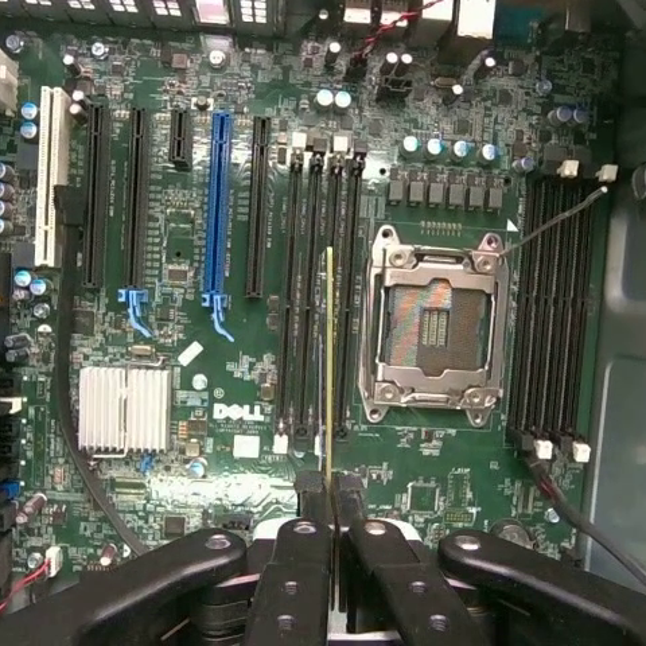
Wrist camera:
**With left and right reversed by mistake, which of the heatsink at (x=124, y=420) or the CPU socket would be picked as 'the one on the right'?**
the heatsink

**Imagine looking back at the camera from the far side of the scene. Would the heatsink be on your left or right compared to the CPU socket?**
right

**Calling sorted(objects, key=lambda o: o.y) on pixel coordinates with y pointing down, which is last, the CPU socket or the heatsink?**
the heatsink

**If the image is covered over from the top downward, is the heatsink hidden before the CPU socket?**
no

